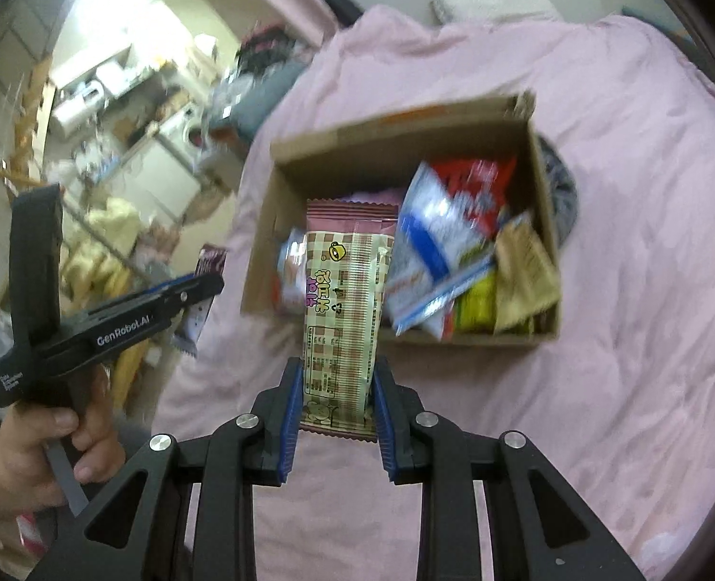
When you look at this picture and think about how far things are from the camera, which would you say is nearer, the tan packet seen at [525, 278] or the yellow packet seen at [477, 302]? the tan packet
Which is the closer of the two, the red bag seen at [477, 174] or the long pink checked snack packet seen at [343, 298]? the long pink checked snack packet
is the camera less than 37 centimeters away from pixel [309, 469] yes
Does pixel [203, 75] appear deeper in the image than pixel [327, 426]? yes
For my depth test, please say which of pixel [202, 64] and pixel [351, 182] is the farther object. pixel [202, 64]
